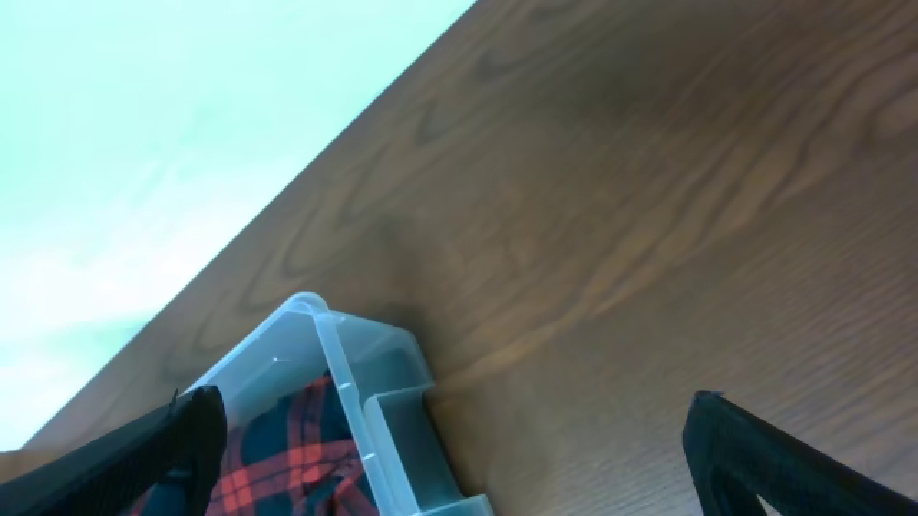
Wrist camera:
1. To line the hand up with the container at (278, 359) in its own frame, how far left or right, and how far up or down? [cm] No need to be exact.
left by 16 cm; down by 19 cm
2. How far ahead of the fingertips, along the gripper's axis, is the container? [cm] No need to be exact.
27 cm
